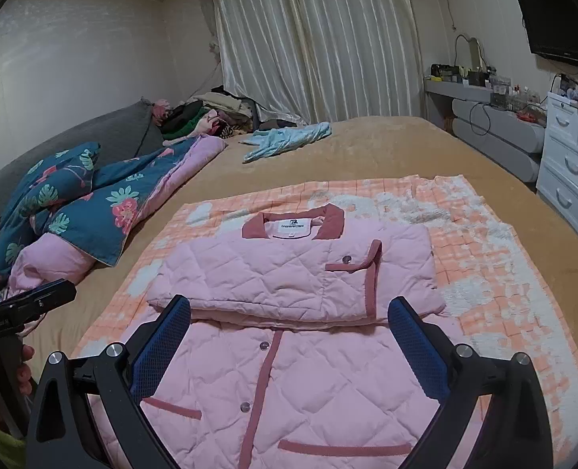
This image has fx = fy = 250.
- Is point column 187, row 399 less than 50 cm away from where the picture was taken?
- Yep
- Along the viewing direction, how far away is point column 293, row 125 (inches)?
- The camera is 90.9 in from point column 293, row 125.
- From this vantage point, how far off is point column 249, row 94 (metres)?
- I'd say 2.366 m.
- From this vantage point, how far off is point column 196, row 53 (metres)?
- 2.159 m or so.
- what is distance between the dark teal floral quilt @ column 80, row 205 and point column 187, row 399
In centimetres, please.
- Approximately 82.6 cm.
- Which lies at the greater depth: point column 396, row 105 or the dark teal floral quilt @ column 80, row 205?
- Point column 396, row 105 lies farther out.
